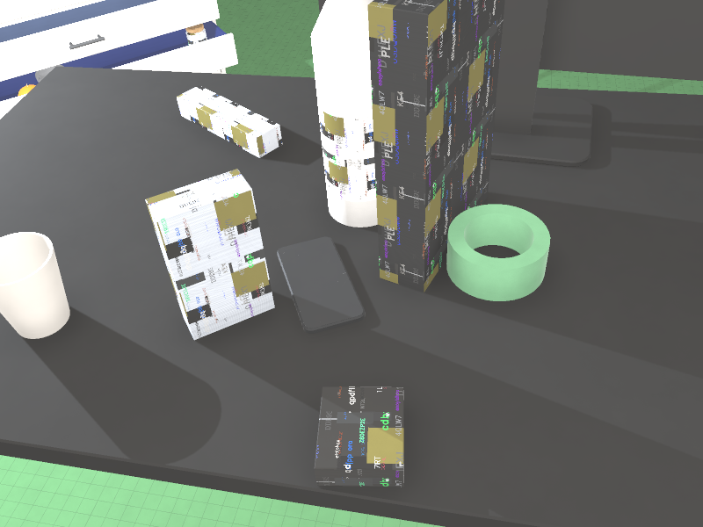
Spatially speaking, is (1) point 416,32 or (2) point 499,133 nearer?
(1) point 416,32

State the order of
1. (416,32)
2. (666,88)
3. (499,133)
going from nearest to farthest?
(416,32), (499,133), (666,88)

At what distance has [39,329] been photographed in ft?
2.483

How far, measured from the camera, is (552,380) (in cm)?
68.5

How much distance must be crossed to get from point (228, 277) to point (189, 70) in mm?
1705

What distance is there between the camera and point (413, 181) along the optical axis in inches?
27.04

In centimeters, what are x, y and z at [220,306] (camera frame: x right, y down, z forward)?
(-13.8, 4.6, 74.0)

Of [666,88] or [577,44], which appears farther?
[666,88]

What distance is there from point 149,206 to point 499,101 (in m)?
0.525

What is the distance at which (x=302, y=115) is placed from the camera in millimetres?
1079

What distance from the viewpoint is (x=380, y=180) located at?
2.324ft

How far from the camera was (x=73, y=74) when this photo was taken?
1.227 m

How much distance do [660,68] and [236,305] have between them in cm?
61.5

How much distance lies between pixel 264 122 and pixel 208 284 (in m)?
0.367

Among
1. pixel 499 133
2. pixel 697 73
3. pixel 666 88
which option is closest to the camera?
pixel 697 73

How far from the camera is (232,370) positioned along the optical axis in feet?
2.357

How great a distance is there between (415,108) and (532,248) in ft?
0.731

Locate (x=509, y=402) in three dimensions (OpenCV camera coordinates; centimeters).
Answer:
(15.0, 13.3, 66.9)

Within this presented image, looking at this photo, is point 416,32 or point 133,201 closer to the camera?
point 416,32

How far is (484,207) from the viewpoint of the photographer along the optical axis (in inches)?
31.94

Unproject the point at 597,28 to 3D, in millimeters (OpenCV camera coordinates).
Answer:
(310, -297, 887)

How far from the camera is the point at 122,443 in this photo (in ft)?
2.170

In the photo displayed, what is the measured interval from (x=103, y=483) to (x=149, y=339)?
0.898m
